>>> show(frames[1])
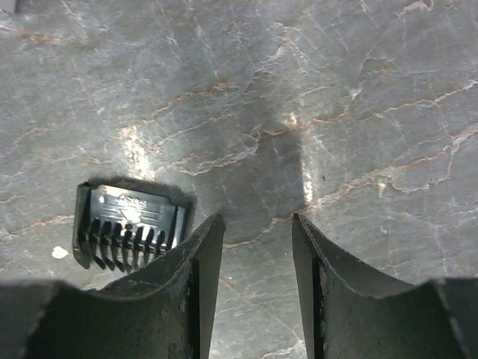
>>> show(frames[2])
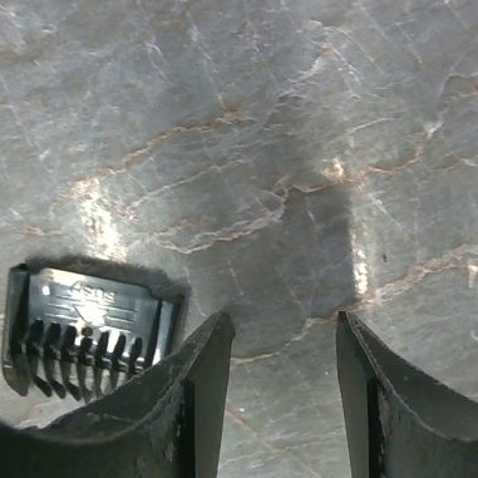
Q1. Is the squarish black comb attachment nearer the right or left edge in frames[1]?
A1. Left.

